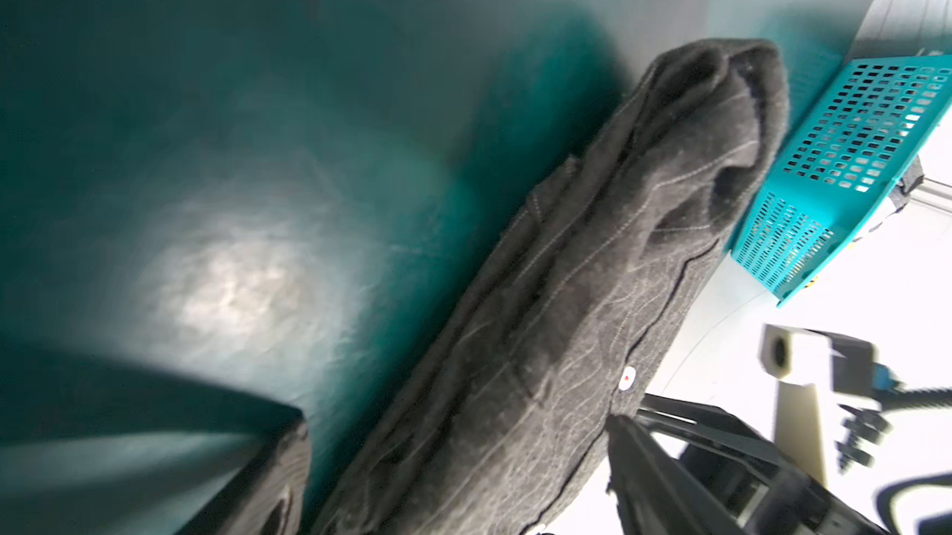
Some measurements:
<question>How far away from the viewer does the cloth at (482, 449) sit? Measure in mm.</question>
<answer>90 millimetres.</answer>
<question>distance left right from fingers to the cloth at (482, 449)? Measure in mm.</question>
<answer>6 millimetres to the right.</answer>
